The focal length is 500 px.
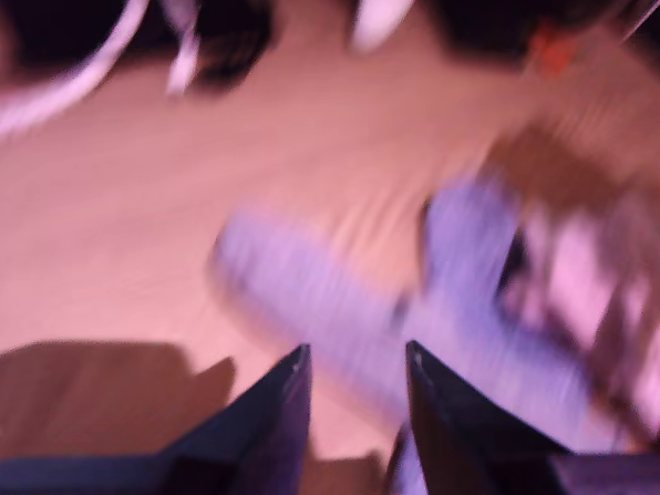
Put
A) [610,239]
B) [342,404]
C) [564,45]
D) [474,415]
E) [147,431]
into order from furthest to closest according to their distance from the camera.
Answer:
[564,45], [610,239], [342,404], [147,431], [474,415]

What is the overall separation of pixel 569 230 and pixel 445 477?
0.236 meters

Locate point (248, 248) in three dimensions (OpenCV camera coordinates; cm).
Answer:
(-4.6, 0.1, 28.6)

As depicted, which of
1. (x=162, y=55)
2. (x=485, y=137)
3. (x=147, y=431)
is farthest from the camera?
(x=485, y=137)

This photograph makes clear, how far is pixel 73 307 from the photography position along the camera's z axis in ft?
0.784

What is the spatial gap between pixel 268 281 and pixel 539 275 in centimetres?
15.4

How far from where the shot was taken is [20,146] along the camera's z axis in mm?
277

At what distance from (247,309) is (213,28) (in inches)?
8.66

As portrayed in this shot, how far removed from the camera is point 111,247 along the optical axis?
26.1 centimetres

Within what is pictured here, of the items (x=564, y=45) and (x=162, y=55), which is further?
(x=564, y=45)

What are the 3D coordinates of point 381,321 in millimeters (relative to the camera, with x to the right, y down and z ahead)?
(30, 43, 286)

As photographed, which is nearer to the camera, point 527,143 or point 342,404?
point 342,404

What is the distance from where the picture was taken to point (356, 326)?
0.917 ft

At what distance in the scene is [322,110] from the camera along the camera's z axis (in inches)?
14.52

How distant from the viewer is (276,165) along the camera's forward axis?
32.6cm

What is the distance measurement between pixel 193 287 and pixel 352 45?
264mm

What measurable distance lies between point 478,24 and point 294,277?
0.319 metres

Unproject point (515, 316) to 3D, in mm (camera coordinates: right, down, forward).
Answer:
(113, 42, 304)

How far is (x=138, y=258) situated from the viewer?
0.262 metres

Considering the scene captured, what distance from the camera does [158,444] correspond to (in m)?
0.218

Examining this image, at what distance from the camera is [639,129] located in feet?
1.624

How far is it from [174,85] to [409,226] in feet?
0.585

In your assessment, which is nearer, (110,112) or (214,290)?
(214,290)
